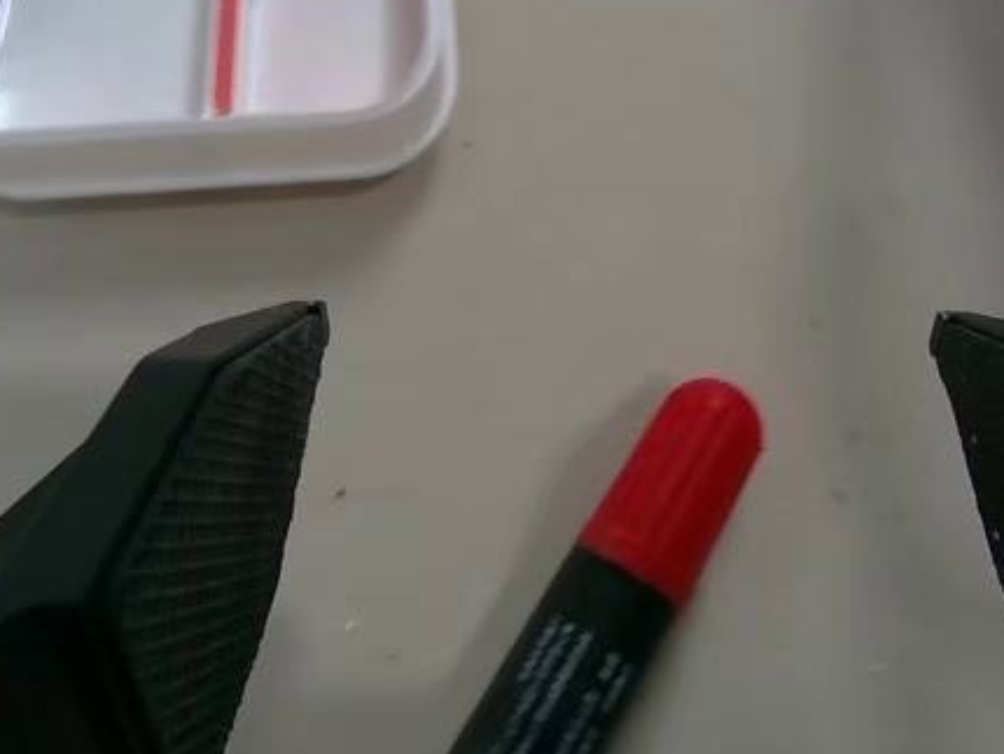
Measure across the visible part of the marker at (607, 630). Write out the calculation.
Physical span ≈ 1.6 cm
Opposite edges: (545, 593), (649, 655)
Span in pixels = √((649 − 545)² + (655 − 593)²) = 121 px
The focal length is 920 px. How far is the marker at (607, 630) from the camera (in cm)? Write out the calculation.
Distance from the camera = focal length × physical span ÷ span in pixels = 920 × 1.6 ÷ 121 = 12.2 cm
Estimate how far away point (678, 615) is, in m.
0.13
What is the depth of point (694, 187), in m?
0.16
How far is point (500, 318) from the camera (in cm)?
14.9
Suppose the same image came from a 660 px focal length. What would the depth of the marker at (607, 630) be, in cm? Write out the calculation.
Distance from the camera = focal length × physical span ÷ span in pixels = 660 × 1.6 ÷ 121 = 8.7 cm
